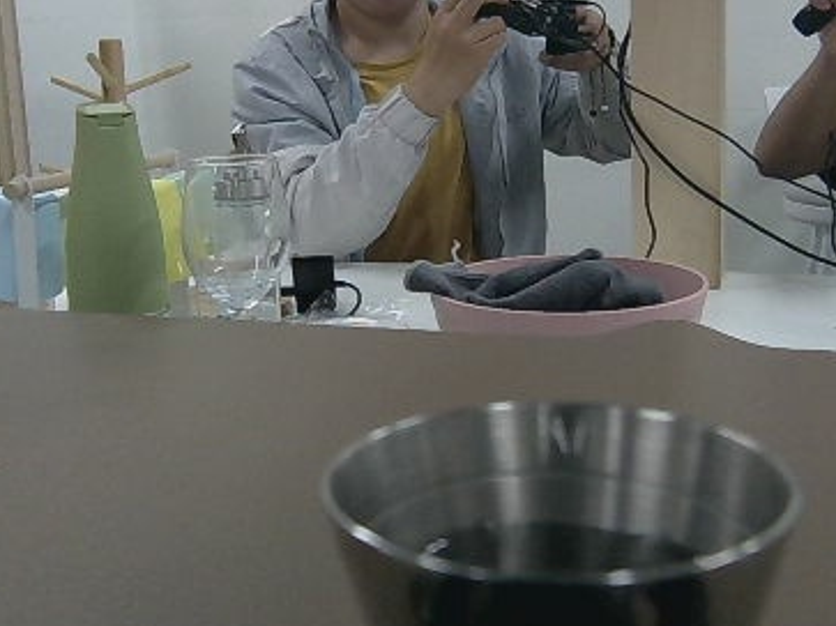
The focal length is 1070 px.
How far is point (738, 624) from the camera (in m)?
0.096
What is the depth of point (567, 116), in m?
1.388
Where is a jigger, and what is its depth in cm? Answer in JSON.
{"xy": [560, 588], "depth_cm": 8.6}
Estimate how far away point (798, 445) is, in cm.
42.1
